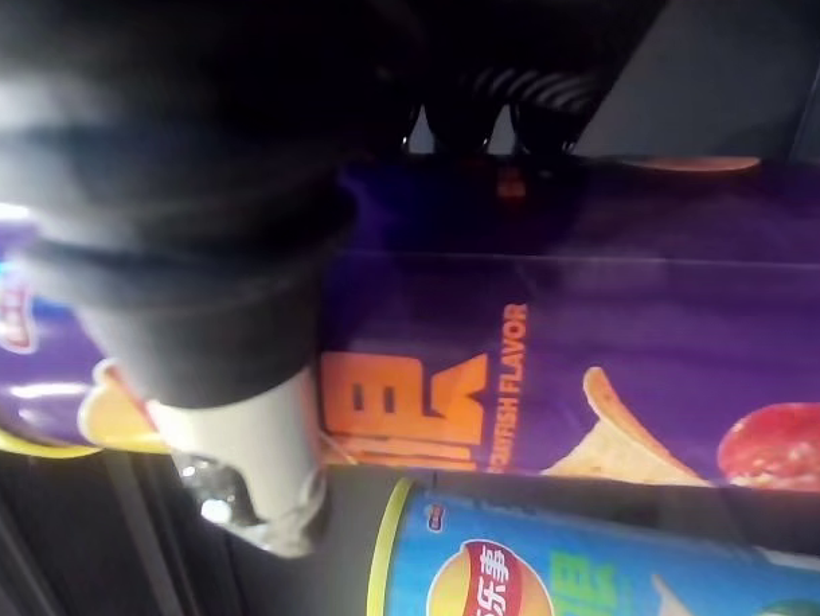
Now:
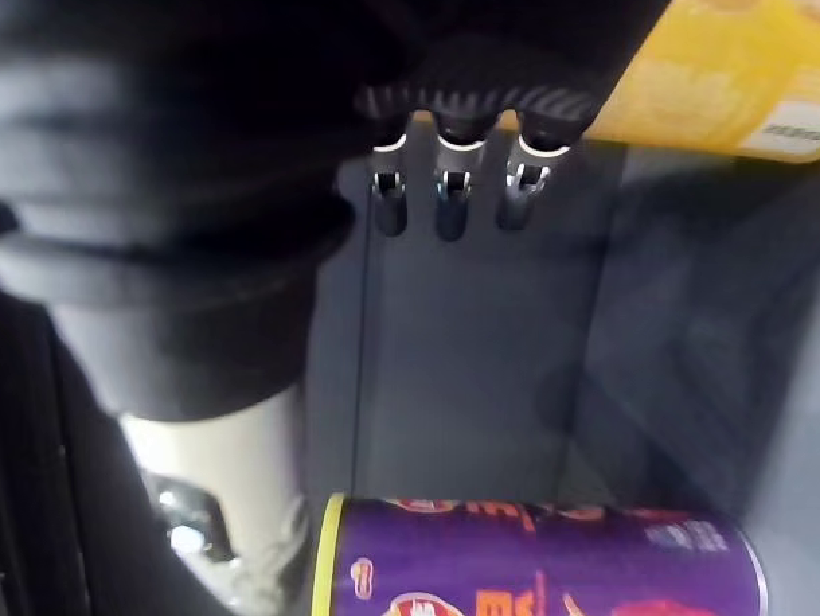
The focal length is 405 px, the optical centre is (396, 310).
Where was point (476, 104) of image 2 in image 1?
on the gripper
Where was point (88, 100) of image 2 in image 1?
on the gripper
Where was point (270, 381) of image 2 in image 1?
on the gripper
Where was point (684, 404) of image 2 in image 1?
out of view
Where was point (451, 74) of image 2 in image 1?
on the gripper
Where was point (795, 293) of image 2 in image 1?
out of view
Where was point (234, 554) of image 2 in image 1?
on the gripper
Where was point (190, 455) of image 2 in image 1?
on the gripper
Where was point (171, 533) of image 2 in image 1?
on the gripper
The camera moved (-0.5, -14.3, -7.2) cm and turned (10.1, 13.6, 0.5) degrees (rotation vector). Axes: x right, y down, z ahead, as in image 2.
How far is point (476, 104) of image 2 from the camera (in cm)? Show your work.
Same point in image 1: it moves with the camera, so can't triangulate
Estimated depth ≈ 6.6 cm
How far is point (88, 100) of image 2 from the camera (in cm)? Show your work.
Same point in image 1: it moves with the camera, so can't triangulate
Estimated depth ≈ 3.8 cm
